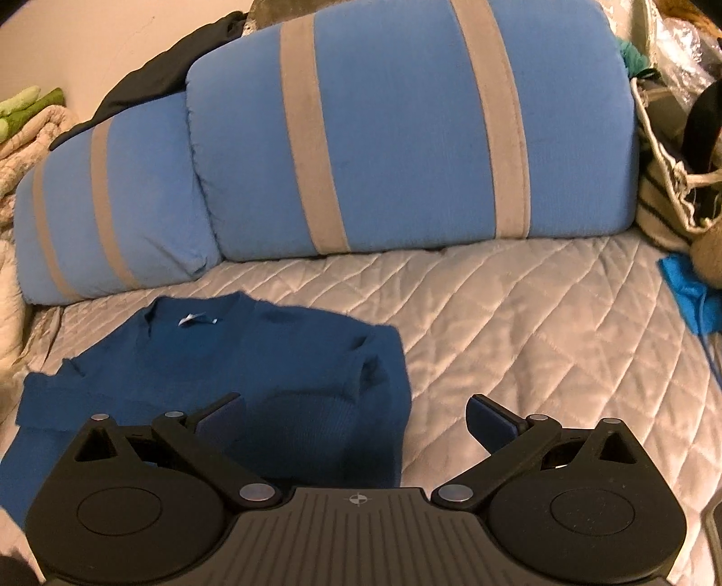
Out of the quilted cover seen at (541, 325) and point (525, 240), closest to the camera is the quilted cover seen at (541, 325).
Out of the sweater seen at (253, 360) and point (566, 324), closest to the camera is point (566, 324).
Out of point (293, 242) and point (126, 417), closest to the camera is point (126, 417).
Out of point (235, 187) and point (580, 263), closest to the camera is point (580, 263).
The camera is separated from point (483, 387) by 9.7 in.
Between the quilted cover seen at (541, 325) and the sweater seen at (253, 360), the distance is 10.4 in.
